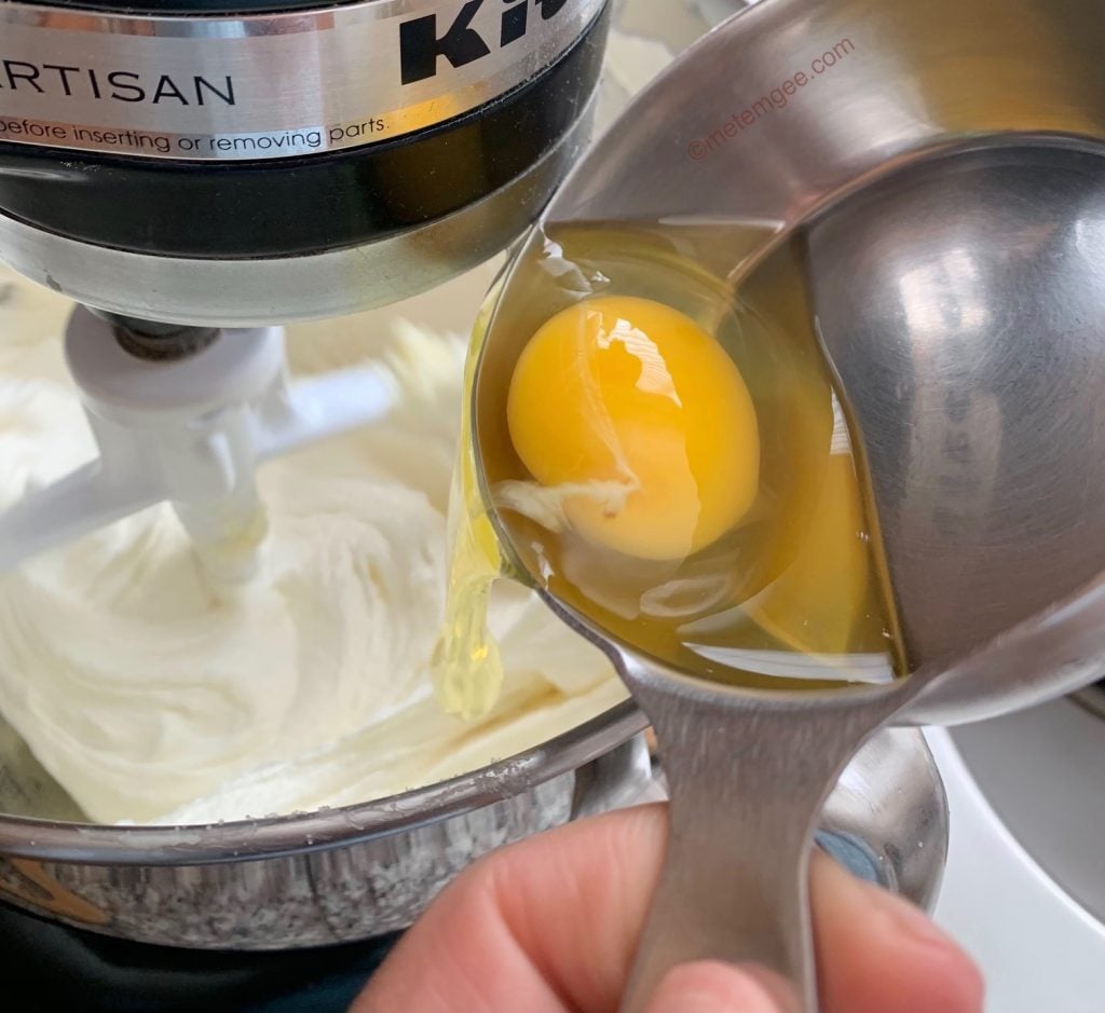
farther one between the spot at pixel (60, 660) and the spot at pixel (1103, 512): spot at pixel (60, 660)
the spot at pixel (1093, 5) to the glossy yellow egg @ (636, 426) straight line (cm): 8.1
measured distance the spot at pixel (60, 660) to the spot at pixel (246, 312) (cm): 13.3
the glossy yellow egg camera distance (cm): 24.6
the spot at pixel (246, 312) distance from lens (cm): 22.3
camera depth of the spot at pixel (1093, 5) (cm): 23.1
